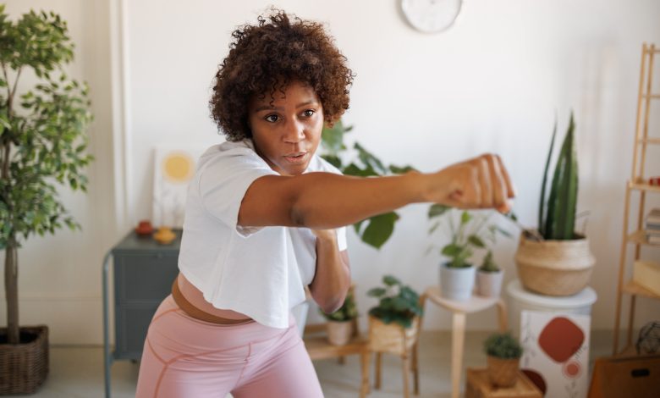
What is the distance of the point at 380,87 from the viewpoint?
11.1 ft

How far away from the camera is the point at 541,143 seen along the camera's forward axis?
3.49 meters

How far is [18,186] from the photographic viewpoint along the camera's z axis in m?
2.82

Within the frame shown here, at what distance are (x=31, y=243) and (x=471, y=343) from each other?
234 centimetres

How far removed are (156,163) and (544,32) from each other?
2.03 meters

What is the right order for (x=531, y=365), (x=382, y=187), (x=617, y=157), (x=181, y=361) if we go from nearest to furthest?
(x=382, y=187) < (x=181, y=361) < (x=531, y=365) < (x=617, y=157)

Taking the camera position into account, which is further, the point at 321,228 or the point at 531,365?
the point at 531,365

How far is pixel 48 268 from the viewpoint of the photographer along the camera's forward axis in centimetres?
344

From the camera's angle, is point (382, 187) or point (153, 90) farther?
point (153, 90)

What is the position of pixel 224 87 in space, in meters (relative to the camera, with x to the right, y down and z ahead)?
(-0.20, -0.21, 1.28)

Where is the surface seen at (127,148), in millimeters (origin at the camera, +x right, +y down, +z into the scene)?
(-978, -243, 3281)

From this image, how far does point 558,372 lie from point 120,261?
6.33 ft

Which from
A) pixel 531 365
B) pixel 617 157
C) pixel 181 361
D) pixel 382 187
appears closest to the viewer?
pixel 382 187

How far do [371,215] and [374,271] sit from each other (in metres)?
2.68

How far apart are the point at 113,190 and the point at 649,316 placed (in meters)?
2.88

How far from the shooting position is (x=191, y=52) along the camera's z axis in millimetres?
3270

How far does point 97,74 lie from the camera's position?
3.28m

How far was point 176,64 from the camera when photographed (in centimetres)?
328

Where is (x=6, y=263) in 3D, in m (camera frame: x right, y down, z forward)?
(-1.41, 0.28, 2.96)

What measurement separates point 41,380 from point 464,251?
2.02 metres

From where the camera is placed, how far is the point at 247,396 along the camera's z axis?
4.90ft

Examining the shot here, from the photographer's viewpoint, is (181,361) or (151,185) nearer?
(181,361)

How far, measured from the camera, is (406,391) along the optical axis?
9.61 ft
